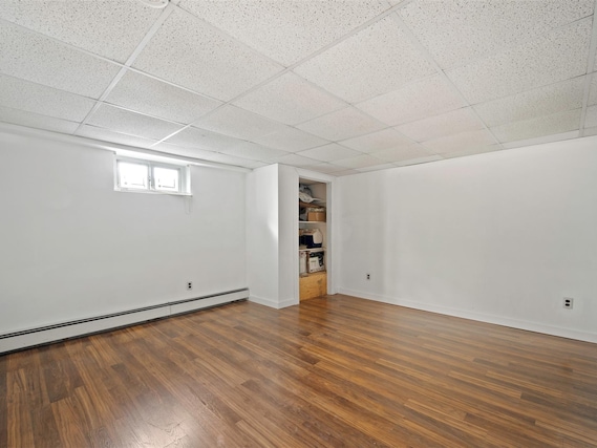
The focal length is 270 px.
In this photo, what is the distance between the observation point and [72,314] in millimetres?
3173

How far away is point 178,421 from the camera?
180 centimetres

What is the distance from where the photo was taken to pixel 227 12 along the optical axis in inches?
50.9

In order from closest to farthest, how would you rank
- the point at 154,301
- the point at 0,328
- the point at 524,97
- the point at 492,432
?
1. the point at 492,432
2. the point at 524,97
3. the point at 0,328
4. the point at 154,301

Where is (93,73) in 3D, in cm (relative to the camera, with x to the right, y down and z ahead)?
(-138, -102, 183)

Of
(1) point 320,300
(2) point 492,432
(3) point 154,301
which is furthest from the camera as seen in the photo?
(1) point 320,300

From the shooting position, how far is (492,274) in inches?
142

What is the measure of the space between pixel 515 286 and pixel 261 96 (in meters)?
3.83

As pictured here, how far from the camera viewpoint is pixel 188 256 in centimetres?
417

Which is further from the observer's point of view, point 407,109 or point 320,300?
point 320,300

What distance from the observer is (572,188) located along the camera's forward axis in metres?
3.08

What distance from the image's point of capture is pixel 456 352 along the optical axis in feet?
9.07

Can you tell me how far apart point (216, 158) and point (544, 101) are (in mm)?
3823

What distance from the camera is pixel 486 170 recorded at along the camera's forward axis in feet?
12.0

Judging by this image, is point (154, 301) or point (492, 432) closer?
point (492, 432)

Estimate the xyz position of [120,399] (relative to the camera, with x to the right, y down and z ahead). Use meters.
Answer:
(-1.35, 1.32, 2.04)

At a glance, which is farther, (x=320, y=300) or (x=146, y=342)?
(x=320, y=300)

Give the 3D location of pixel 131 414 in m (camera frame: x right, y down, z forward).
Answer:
(-1.15, 1.32, 1.87)

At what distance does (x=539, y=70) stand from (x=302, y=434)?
2786 millimetres

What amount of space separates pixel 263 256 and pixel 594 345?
13.9 feet

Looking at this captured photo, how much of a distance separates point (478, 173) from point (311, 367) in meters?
3.41

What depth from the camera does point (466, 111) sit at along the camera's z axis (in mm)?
2366

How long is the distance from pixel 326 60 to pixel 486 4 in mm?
817
